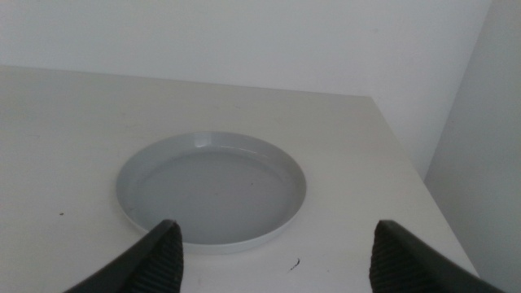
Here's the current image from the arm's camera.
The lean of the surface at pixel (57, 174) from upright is 90°.
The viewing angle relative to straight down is 59°.
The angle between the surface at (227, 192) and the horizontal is 0°.
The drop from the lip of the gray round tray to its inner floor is 0.017 metres.
